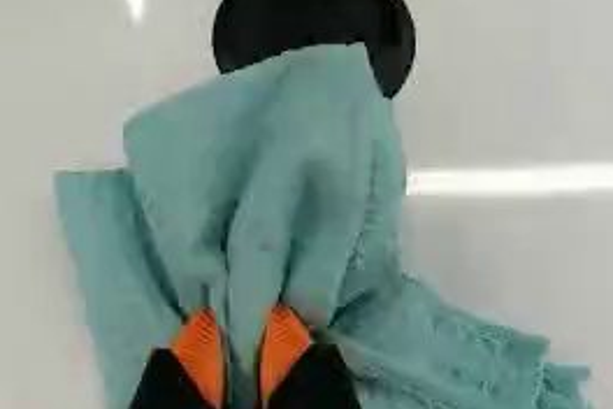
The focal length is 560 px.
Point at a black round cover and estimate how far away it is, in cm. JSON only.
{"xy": [314, 19], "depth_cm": 25.0}
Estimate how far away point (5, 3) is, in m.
0.257
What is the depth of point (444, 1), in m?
0.254
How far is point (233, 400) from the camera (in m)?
0.146
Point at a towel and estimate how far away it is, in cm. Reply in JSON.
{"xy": [296, 180], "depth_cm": 15.6}
